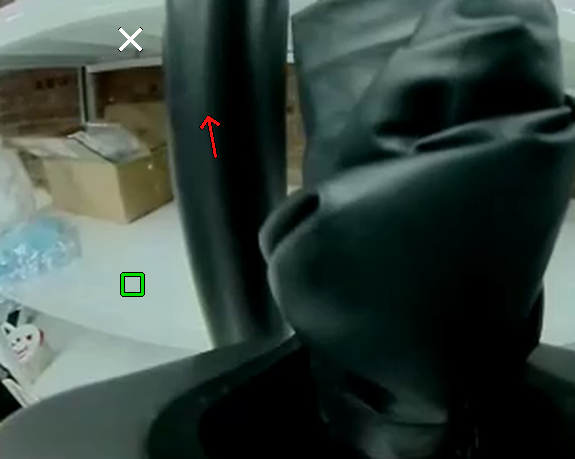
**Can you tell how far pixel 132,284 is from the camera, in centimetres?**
I'd say 50.4 centimeters.

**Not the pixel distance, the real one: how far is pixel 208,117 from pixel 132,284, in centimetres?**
Roughly 48.9 centimeters.

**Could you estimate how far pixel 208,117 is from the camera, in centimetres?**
That's 10.2 centimeters.

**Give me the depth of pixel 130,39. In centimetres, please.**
Its depth is about 45.7 centimeters.

